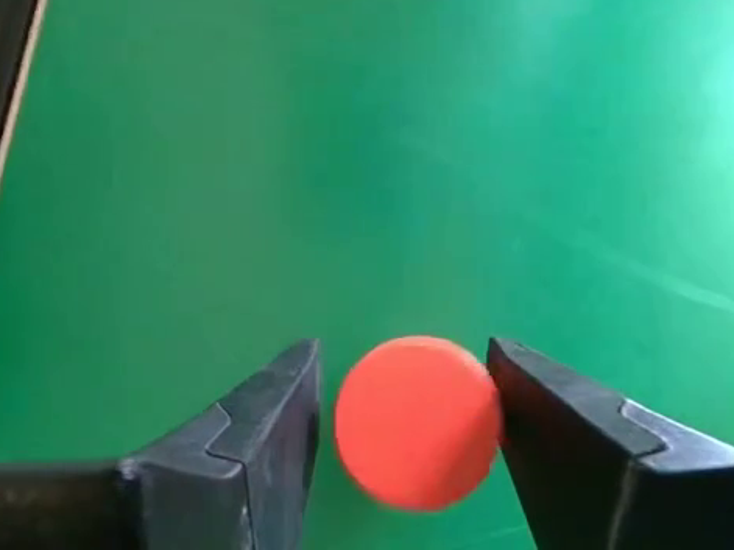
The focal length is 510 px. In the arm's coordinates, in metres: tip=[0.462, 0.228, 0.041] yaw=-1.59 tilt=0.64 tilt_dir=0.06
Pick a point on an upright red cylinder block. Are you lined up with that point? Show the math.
Upright red cylinder block: pixel (416, 421)
Where the gripper would land if it went straight down: (412, 357)
Gap right in the picture ≈ -0.001 m
Gap up in the picture ≈ -0.013 m
Picture right, in the arm's axes = (cos(yaw), sin(yaw)) = (cos(-1.59), sin(-1.59)) = (-0.019, -1.000)
Picture up, in the arm's axes = (-sin(yaw), cos(yaw)) = (1.000, -0.019)
Move = gap right * picture right + gap up * picture up = -0.001 * (-0.019, -1.000) + (-0.013) * (1.000, -0.019) = (-0.013, 0.001) m
Goal = tip + move = (0.462, 0.228) + (-0.013, 0.001) = (0.449, 0.229) m
Distance to move = sqrt((-0.013)^2 + 0.001^2) = 0.013 m
Lined up (within 0.02 m)? 0.013 < 0.02, so yes
